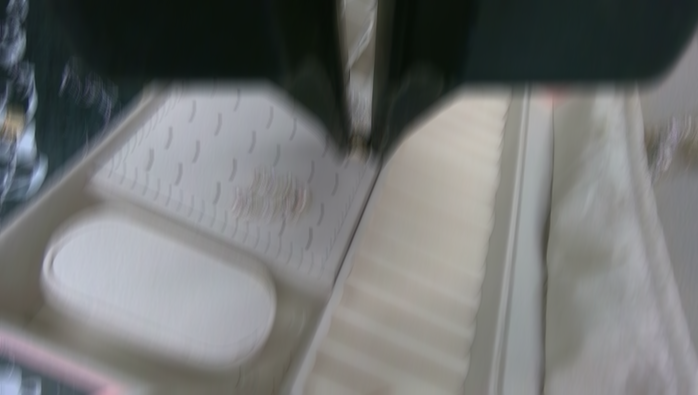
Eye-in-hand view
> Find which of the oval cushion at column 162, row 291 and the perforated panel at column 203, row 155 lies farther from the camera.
The perforated panel.
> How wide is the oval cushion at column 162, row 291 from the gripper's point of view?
3.4 centimeters.
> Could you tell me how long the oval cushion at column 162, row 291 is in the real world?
7.1 centimeters.
